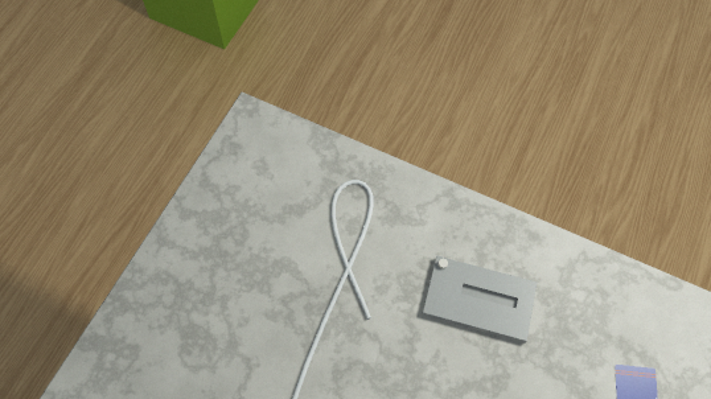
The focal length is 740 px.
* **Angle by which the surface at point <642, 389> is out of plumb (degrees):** 90
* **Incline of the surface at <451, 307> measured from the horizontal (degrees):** 0
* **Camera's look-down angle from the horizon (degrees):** 65
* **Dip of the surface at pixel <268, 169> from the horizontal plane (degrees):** 0
